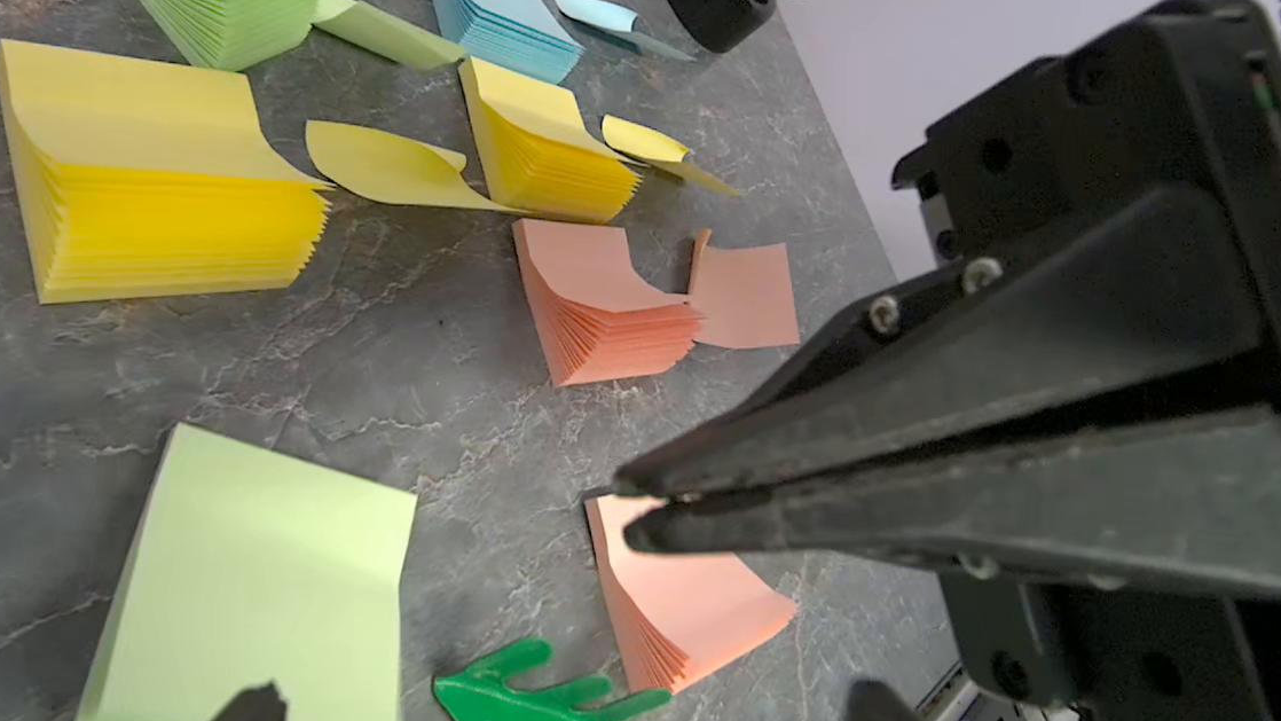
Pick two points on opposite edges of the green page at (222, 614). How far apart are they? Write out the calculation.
Actual size ≈ 7.8 cm
Edges: (120, 583), (398, 668)
Size in the image = √((398 − 120)² + (668 − 583)²) = 291 px
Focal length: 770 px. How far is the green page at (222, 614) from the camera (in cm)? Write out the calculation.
Depth = focal length × actual size ÷ size in the image = 770 × 7.8 ÷ 291 = 20.6 cm
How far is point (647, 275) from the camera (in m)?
0.430
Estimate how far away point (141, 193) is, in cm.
21.2
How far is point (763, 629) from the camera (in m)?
0.318
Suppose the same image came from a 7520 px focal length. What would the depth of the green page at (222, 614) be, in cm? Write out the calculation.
Depth = focal length × actual size ÷ size in the image = 7520 × 7.8 ÷ 291 = 201.6 cm
